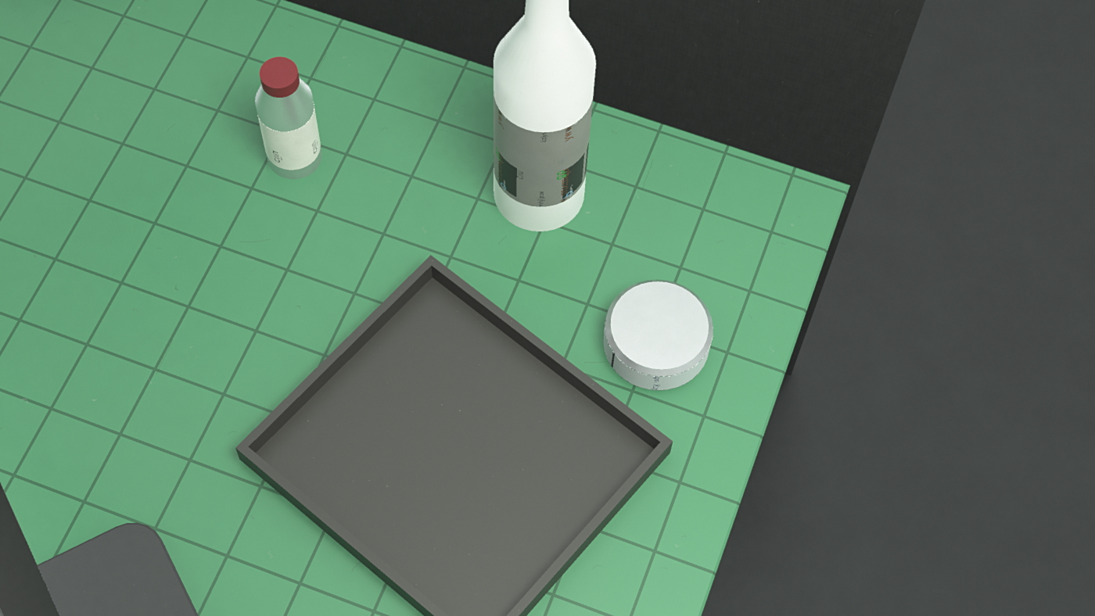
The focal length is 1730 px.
**Question:** For the log: distance between the bottle at (x=287, y=119) and the tray at (x=454, y=451)? Reply in plain English.
**Answer:** About 1.0 feet.

**Question:** i need the depth for the can at (x=658, y=334)
Reply in plain English.
**Answer:** It's 4.4 feet away.

**Question:** is the bottle at (x=287, y=119) closer than 3 feet to the camera
**Answer:** no

**Question:** which is nearer, pixel (x=93, y=578) or pixel (x=332, y=126)
Reply in plain English.
**Answer:** That would be pixel (x=93, y=578).

**Question:** Is the tray at (x=454, y=451) more distant from the camera than 9 feet?
**Answer:** no

